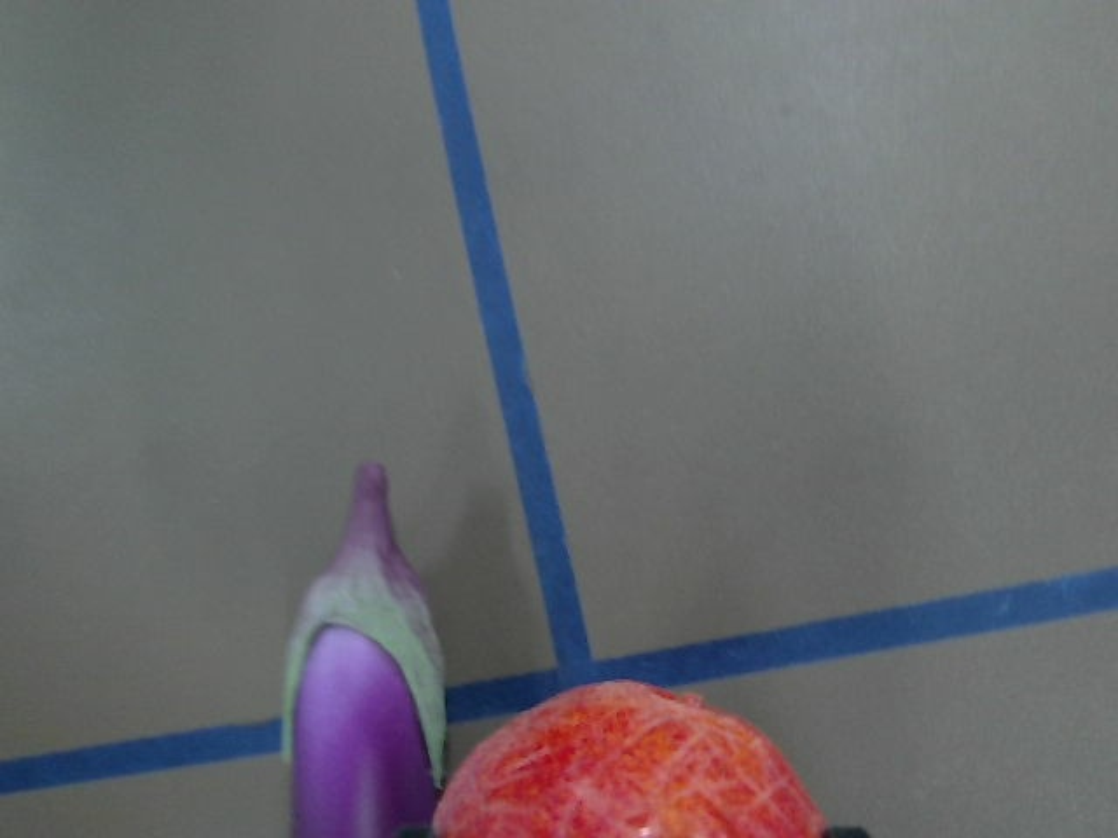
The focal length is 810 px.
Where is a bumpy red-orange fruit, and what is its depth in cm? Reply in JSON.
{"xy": [615, 758], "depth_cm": 12.7}
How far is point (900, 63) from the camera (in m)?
0.22
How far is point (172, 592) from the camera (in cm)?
24.2
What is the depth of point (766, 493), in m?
0.21
